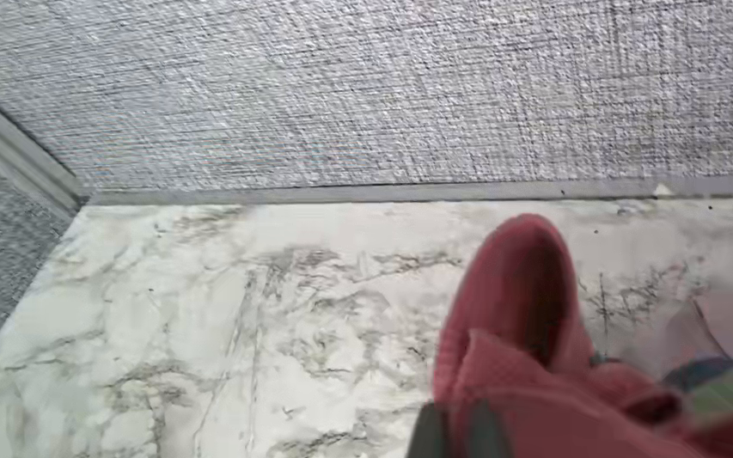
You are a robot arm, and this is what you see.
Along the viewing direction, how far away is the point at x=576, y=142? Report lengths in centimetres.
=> 55.1 centimetres
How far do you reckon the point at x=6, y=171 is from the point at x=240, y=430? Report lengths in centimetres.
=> 52.3 centimetres
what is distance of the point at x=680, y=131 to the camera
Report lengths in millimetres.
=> 496 millimetres
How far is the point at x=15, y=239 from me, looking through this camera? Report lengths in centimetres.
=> 89.8 centimetres
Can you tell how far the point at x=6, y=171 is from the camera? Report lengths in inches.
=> 34.4 inches
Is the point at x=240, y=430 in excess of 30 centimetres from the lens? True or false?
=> True
